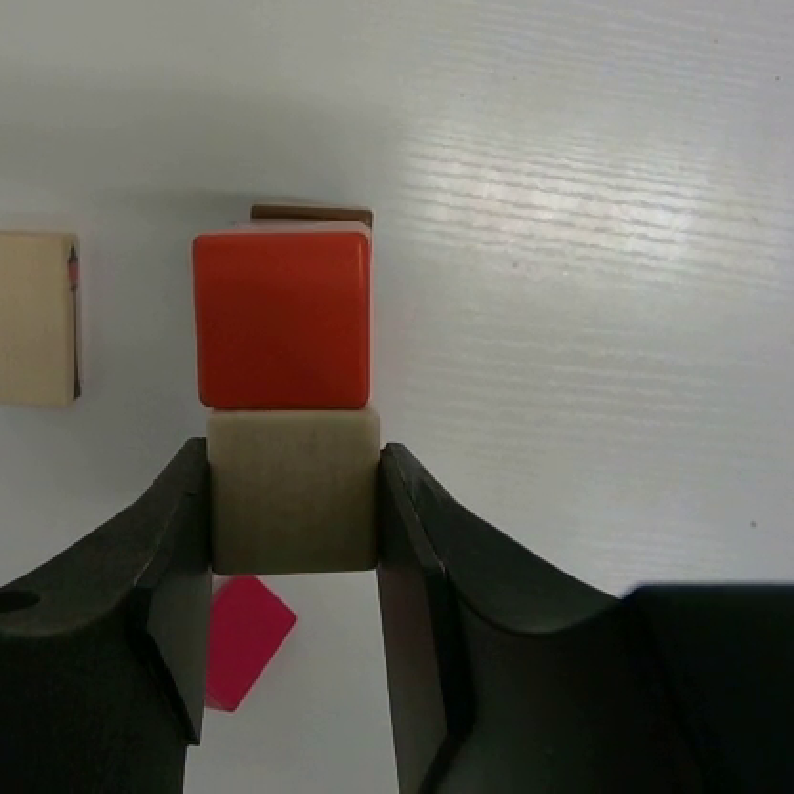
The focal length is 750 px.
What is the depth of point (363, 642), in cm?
28.5
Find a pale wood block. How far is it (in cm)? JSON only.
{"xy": [292, 491], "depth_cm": 12.7}
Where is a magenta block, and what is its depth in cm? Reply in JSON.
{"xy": [247, 642], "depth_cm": 27.3}
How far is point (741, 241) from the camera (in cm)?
24.6
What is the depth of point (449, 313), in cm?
25.8
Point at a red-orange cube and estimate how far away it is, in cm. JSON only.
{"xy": [281, 317], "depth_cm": 12.2}
